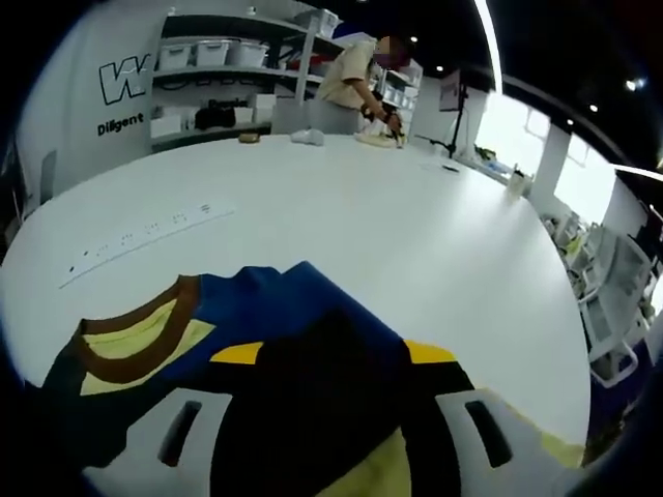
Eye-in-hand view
**distance camera the spot at (195, 96)
Use millimeters. A rough figure will do. Leave out the unit.**
1519

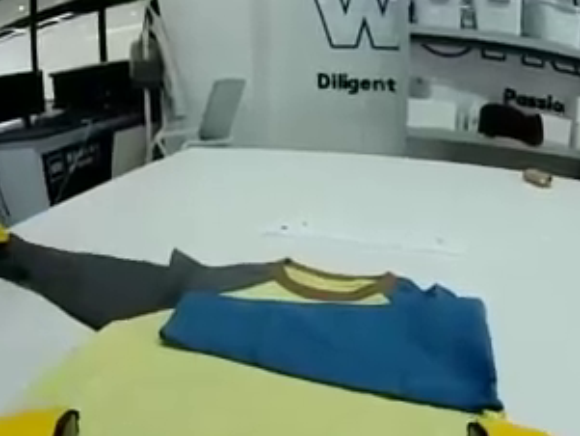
**distance camera the spot at (322, 49)
Use millimeters. A rough figure will do. Leave out the unit.**
2584

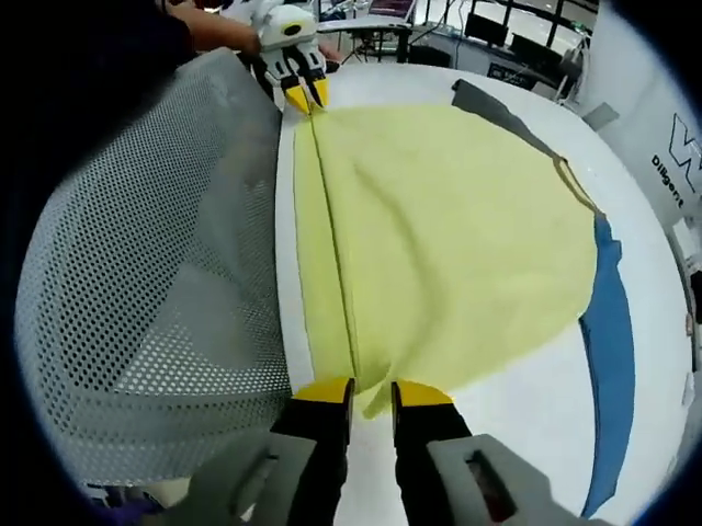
**distance camera the spot at (470, 308)
Use millimeters. A rough figure will do. Leave out the unit.**
159

